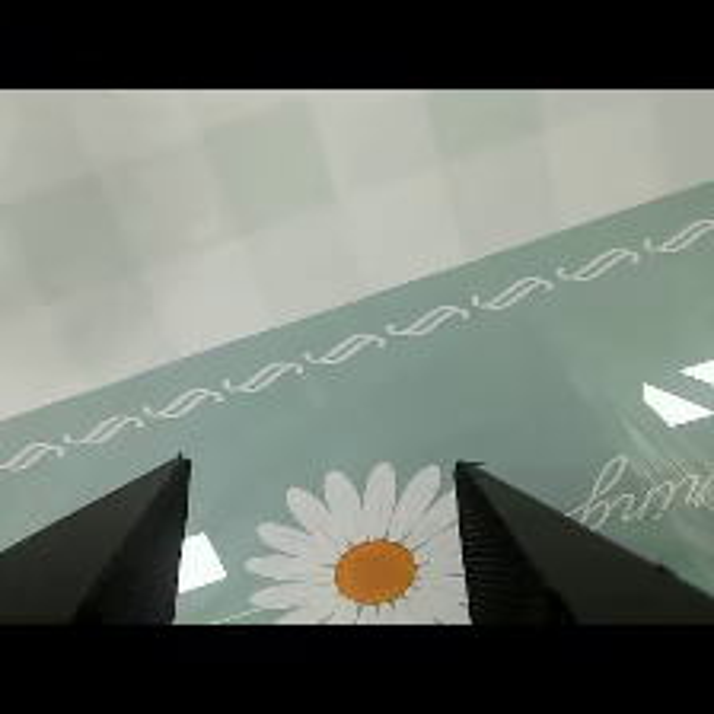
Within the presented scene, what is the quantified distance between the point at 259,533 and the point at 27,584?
0.267 metres

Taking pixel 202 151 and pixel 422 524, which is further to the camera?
pixel 422 524

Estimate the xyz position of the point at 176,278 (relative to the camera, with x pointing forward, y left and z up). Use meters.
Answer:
(0.289, 0.058, 0.034)

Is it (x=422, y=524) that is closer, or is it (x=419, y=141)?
(x=419, y=141)

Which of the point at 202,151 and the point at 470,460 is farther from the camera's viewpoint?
the point at 470,460

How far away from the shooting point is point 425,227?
0.946 feet

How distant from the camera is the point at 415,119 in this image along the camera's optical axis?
0.890ft

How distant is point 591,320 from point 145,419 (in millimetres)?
185

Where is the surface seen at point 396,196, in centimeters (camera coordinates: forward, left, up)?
(28.2, -2.4, 6.4)

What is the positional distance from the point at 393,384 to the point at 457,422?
34mm

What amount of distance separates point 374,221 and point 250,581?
174 mm

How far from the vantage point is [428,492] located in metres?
0.337

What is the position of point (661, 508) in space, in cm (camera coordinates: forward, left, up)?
(35.1, -15.1, -6.4)

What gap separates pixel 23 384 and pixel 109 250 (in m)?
0.066

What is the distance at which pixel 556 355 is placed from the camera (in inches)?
12.41

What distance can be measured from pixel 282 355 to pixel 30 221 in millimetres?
105

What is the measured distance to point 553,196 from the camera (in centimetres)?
28.7

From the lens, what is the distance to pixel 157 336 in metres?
0.298

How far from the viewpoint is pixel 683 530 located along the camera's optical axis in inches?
14.08

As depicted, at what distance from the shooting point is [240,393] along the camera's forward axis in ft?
1.018

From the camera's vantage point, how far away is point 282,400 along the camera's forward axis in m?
0.313
